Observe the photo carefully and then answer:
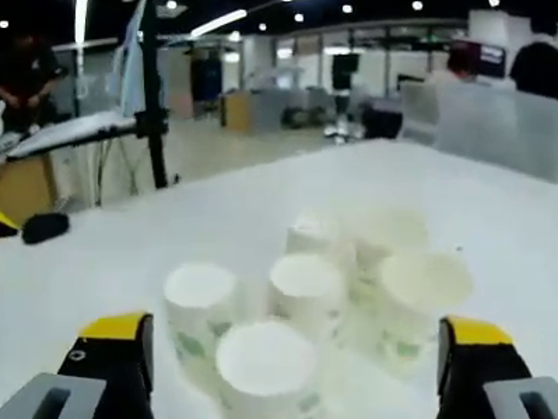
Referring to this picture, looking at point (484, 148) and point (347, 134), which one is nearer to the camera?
point (484, 148)

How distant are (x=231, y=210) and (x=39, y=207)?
1.590 metres

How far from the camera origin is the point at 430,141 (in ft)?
6.168

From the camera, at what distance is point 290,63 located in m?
4.987

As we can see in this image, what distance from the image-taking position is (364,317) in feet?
0.858

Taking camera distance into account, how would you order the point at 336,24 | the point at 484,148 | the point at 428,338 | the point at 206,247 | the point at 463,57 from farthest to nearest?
1. the point at 336,24
2. the point at 463,57
3. the point at 484,148
4. the point at 206,247
5. the point at 428,338

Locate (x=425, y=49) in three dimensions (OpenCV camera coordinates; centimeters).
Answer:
(254.1, -275.0, 413.7)

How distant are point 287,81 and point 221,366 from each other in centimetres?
532.2

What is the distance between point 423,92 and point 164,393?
7.282 ft

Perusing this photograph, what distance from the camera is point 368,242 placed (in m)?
0.234

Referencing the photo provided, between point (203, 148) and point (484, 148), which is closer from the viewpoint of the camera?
point (484, 148)

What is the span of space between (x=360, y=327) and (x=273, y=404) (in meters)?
0.154

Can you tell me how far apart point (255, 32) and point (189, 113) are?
2098mm

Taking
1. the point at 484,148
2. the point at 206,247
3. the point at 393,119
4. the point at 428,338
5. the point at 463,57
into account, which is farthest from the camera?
the point at 393,119

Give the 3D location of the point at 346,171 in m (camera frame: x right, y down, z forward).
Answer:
(0.160, -0.091, 0.689)

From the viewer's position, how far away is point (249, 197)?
1.783 feet

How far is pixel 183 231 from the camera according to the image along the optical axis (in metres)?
0.423

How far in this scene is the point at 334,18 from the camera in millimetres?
4515

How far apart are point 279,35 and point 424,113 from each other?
13.270ft

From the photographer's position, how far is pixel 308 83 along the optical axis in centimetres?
507.2

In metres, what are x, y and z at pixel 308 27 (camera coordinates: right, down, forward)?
(0.515, -3.330, 4.672)

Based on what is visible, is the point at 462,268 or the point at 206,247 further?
the point at 206,247

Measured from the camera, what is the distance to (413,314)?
16.5 cm
